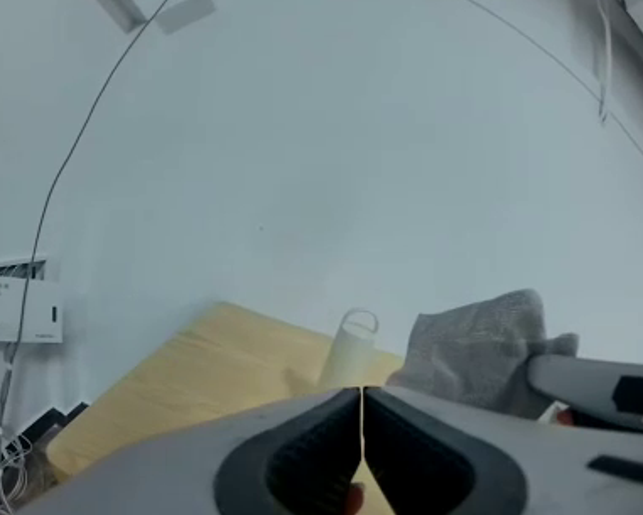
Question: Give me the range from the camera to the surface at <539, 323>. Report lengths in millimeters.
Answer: 125 mm

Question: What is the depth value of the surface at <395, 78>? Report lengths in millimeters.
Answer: 690 mm

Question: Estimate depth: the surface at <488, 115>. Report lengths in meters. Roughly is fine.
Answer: 0.70 m

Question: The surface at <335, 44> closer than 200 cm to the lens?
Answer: Yes

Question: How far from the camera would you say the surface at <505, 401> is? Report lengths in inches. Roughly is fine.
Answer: 5 in

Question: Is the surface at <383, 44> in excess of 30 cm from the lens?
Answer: Yes

